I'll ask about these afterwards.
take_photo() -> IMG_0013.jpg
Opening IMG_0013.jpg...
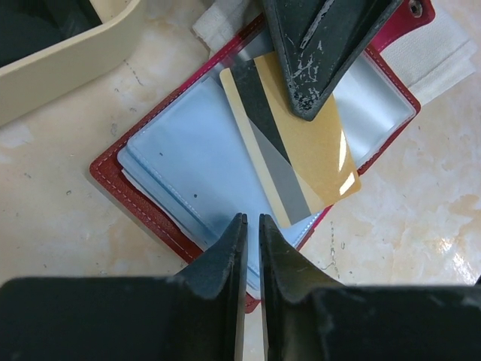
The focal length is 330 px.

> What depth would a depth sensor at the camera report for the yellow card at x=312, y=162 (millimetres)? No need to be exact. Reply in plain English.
The depth at the yellow card at x=312, y=162 is 168 mm.
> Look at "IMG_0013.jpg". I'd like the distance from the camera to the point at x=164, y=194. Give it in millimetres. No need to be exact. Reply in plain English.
The distance from the camera to the point at x=164, y=194 is 149 mm.
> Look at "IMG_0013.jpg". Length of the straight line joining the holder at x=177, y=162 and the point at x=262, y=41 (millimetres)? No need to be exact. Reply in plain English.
As the crow flies, the holder at x=177, y=162 to the point at x=262, y=41 is 77 mm.
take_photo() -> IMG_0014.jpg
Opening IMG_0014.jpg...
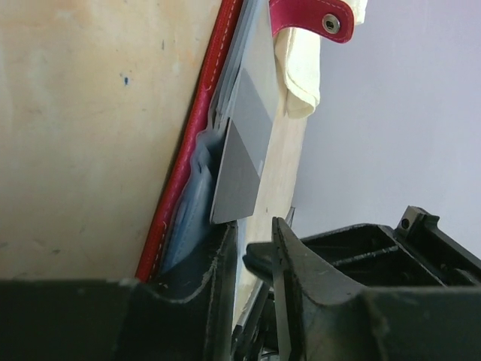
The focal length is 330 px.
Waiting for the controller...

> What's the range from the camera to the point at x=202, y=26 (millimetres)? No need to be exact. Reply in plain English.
The point at x=202, y=26 lies at roughly 98 mm from the camera.
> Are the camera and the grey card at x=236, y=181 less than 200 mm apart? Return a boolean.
True
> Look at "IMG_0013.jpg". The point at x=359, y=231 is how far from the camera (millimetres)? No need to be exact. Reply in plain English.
The point at x=359, y=231 has a depth from the camera of 190 mm.
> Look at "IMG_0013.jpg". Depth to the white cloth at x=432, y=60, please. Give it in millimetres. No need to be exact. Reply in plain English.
The white cloth at x=432, y=60 appears at a camera distance of 194 mm.
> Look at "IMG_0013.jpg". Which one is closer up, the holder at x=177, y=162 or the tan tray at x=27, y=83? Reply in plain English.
Of the holder at x=177, y=162 and the tan tray at x=27, y=83, the one in front from the camera's view is the tan tray.
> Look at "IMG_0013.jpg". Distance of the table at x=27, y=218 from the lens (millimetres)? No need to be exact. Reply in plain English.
Measured from the camera, the table at x=27, y=218 is 141 mm away.
